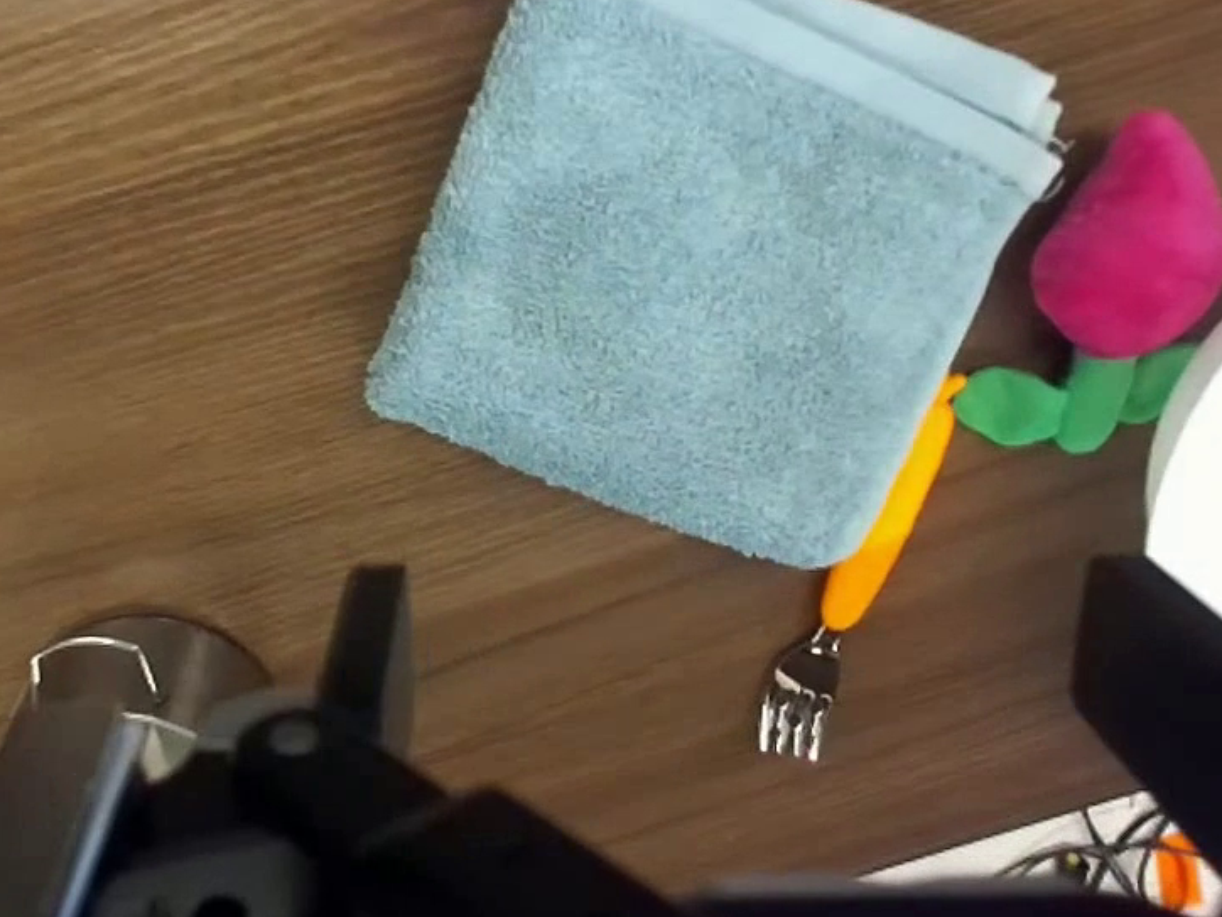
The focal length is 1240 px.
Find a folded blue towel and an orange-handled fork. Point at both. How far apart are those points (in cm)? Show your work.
Folded blue towel: at (713, 252), depth ≈ 37.3 cm
Orange-handled fork: at (870, 564), depth ≈ 43.1 cm
Difference in the image plane ≈ 11.7 cm
Depth difference = 43.1 - 37.3 = 5.8 cm
Total distance = √(difference in the image plane² + depth difference²) = √(11.7² + 5.8²) = 13.1 cm
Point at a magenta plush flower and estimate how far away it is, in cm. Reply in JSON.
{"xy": [1128, 277], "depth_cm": 35.3}
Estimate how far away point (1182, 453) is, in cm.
35.9
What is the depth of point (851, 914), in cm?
9.3
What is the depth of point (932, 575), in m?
0.447
